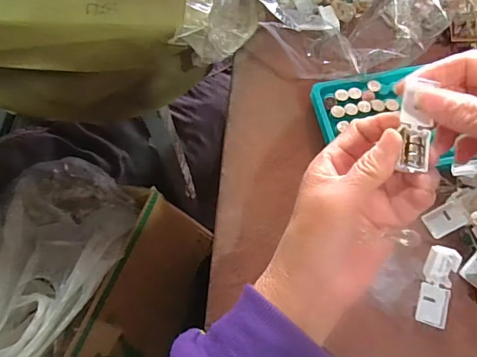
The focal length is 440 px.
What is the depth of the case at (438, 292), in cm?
31.5
